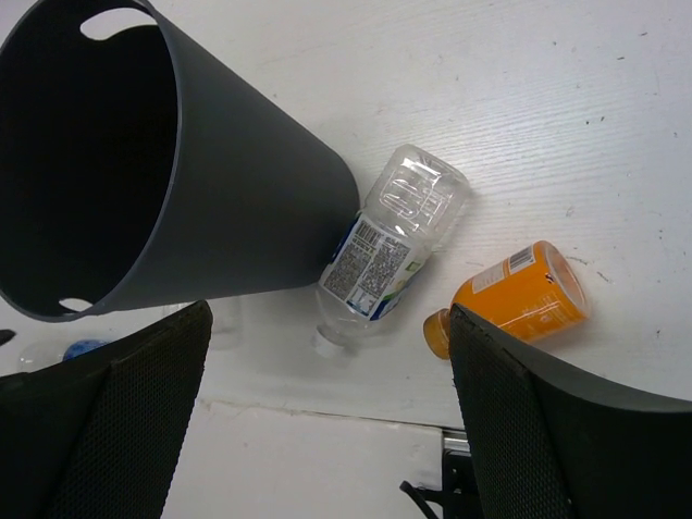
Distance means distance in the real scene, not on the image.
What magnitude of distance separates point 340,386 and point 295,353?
0.060m

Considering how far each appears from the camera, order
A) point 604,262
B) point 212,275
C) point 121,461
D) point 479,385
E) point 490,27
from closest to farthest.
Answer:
point 121,461 → point 479,385 → point 212,275 → point 604,262 → point 490,27

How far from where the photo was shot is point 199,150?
8.12 inches

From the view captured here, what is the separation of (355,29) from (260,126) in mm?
238

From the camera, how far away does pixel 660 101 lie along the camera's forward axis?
1.040ft

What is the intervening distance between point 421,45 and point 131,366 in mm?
399

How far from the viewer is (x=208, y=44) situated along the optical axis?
0.520m

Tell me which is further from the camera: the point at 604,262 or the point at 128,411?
the point at 604,262

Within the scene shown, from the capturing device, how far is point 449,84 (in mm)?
388

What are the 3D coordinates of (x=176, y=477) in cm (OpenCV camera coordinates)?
(-20.4, 26.2, 50.5)

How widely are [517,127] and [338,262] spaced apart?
0.190m

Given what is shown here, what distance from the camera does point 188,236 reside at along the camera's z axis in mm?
219

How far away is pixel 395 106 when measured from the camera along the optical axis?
0.410 meters

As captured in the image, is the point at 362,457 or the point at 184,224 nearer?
the point at 184,224

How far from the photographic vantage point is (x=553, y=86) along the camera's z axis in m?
0.350

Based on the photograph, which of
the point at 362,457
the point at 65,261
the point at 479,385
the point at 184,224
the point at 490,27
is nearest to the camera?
the point at 479,385

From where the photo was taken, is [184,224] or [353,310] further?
[353,310]

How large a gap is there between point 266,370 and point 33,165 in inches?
11.06

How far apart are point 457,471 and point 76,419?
358 millimetres

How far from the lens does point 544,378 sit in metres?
0.082

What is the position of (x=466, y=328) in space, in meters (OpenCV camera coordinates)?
(0.035, 0.020, 0.124)

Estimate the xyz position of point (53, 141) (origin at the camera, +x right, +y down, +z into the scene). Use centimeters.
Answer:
(-21.4, -8.6, 31.0)

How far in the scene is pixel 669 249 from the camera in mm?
310
